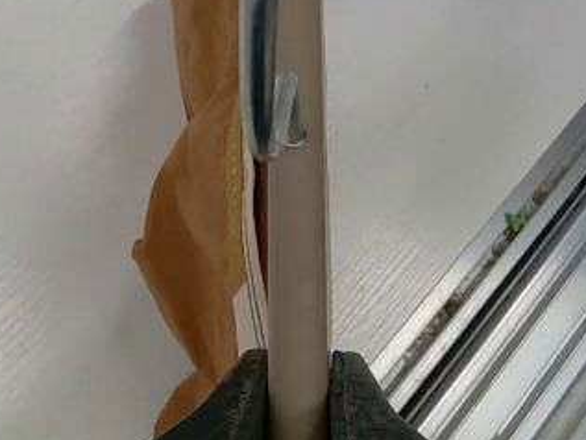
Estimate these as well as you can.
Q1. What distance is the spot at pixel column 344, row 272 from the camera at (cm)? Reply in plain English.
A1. Along the camera's viewing axis, the spot at pixel column 344, row 272 is 38.4 cm out.

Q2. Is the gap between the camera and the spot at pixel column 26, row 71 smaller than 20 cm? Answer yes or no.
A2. no

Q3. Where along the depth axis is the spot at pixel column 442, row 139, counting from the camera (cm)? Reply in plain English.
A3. In this image, the depth of the spot at pixel column 442, row 139 is roughly 41.2 cm.

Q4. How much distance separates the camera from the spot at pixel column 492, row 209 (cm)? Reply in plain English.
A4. Relative to the camera, the spot at pixel column 492, row 209 sits at a depth of 41.3 cm.

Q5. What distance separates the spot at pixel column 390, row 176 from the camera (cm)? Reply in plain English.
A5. Judging by eye, the spot at pixel column 390, row 176 is 40.0 cm from the camera.

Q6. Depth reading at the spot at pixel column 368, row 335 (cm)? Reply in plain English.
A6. Along the camera's viewing axis, the spot at pixel column 368, row 335 is 38.2 cm out.

